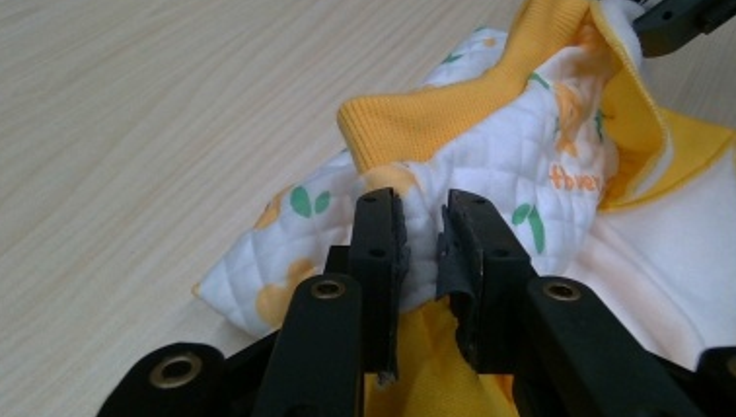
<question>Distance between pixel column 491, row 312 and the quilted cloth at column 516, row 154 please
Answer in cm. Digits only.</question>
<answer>5.6</answer>
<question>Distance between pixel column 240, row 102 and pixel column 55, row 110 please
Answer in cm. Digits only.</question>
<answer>9.2</answer>
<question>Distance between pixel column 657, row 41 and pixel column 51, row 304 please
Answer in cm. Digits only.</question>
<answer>24.3</answer>
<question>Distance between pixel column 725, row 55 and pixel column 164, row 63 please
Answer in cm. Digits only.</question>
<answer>34.1</answer>
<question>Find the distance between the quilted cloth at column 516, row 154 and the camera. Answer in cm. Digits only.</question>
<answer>11.5</answer>
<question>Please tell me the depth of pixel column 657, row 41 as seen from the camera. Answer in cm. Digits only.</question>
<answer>14.3</answer>
